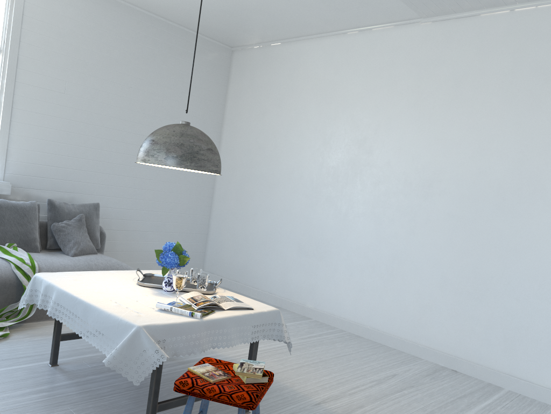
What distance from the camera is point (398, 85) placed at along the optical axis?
5506 millimetres

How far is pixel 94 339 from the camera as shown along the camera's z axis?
2.79 m

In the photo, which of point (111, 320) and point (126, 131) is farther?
point (126, 131)

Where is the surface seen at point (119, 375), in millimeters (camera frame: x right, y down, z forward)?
(-1170, 1198, 3583)

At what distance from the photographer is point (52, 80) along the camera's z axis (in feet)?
18.5

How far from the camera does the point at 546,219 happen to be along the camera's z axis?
14.4ft

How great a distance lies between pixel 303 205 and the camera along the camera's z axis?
20.8 ft

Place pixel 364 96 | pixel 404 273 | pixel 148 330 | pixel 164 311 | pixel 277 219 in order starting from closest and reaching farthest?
1. pixel 148 330
2. pixel 164 311
3. pixel 404 273
4. pixel 364 96
5. pixel 277 219

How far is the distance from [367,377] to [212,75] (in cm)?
504

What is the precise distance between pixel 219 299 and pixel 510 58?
3.71m

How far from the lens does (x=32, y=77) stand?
548 centimetres

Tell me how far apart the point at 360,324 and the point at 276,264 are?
1526mm

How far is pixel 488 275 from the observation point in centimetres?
470

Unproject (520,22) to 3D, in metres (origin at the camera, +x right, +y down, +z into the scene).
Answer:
(2.38, -1.88, 4.65)

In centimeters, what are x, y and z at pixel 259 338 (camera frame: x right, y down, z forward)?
(-11, 83, 323)

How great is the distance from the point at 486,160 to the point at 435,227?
0.85 m

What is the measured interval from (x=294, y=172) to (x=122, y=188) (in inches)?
92.0

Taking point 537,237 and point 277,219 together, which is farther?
point 277,219

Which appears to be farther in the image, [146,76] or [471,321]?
[146,76]

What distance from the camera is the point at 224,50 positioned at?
7.42m

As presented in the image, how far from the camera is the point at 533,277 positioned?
4.43 m

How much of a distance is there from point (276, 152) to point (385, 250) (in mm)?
2194

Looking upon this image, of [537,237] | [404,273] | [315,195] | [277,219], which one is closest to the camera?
[537,237]
